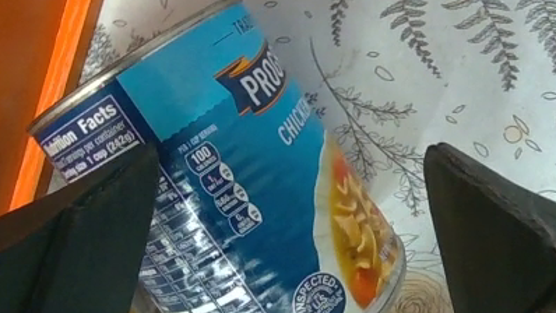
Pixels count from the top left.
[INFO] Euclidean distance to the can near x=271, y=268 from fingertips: 0.038m.
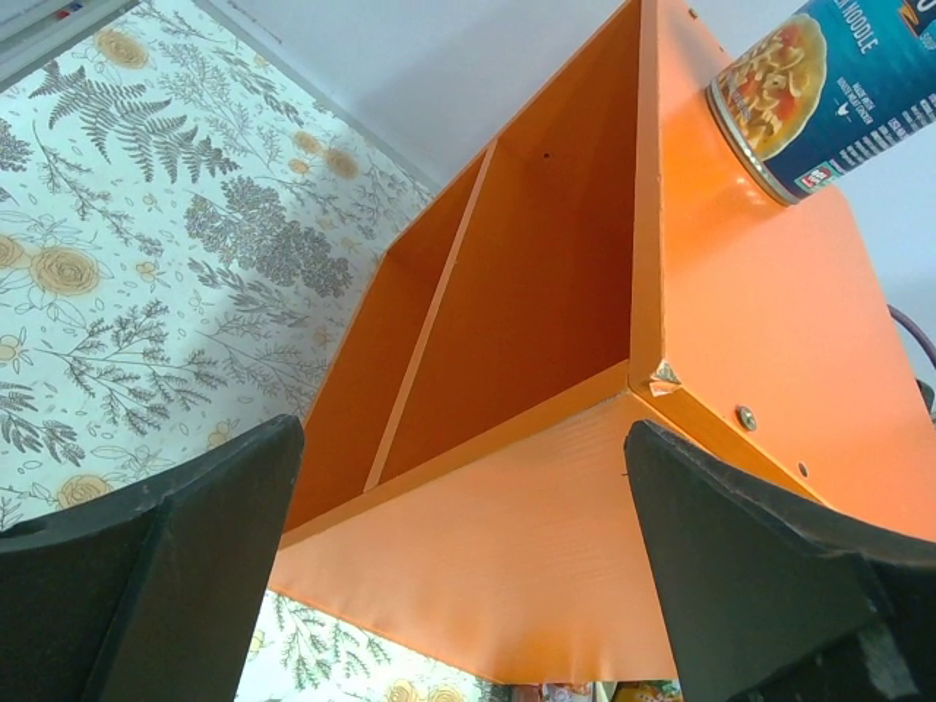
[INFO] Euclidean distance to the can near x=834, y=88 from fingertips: 0.244m.
